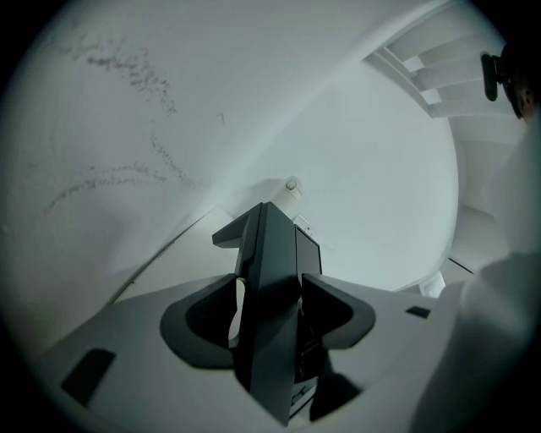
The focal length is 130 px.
How much distance separates the camera from the spot at pixel (329, 128)? [centimeters] Format: JSON
Answer:
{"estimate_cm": 32.5}
What's the distance from my viewpoint to the spot at pixel (283, 315)? [centimeters] Format: JSON
Answer:
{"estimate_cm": 9.2}
Based on this photo, what's the distance between the telephone at (270, 253) and the spot at pixel (329, 193)? [centimeters] Format: JSON
Answer:
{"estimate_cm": 35.6}
